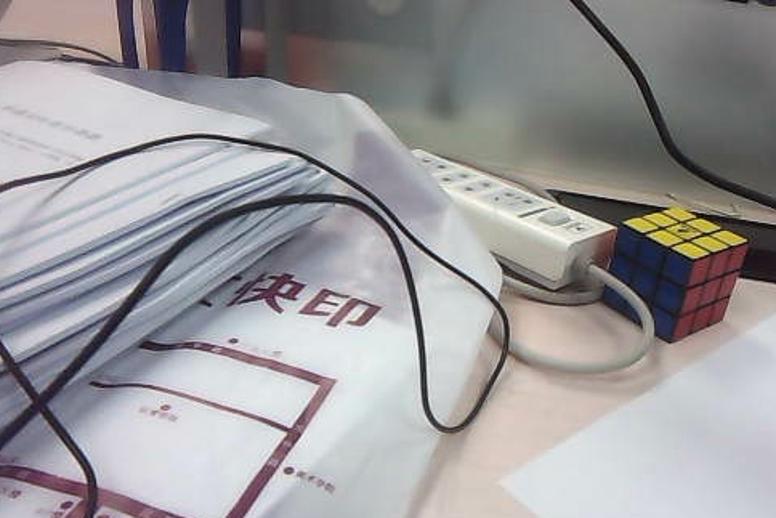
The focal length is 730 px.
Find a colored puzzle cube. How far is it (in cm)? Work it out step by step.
Position in the image: (677, 259)
Endpoints: (614, 252), (730, 295)
Apparent size = √((730 − 614)² + (295 − 252)²) = 124 px
Real size ≈ 7.7 cm
Depth = focal length × real size ÷ apparent size = 730 × 7.7 ÷ 124 = 45.3 cm
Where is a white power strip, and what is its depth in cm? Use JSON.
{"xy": [549, 242], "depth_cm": 45.1}
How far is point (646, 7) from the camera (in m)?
0.587
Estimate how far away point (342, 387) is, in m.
0.322
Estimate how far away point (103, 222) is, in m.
0.316
